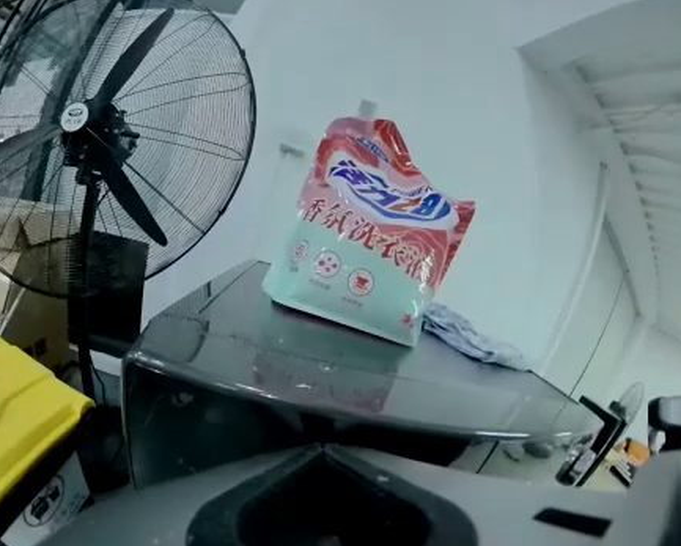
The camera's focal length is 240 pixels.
(1) Say which is more distant from the camera: the point at (392, 197) or the point at (376, 329).
Solution: point at (392, 197)
(2) Say which is more distant from the camera: the point at (162, 436) or the point at (348, 317).
Solution: point at (348, 317)
(3) Say which is more distant from the camera: the point at (161, 431) or the point at (456, 353).
Solution: point at (456, 353)
(4) Estimate the distance between the camera and the point at (408, 353). [millimeters]
Solution: 208
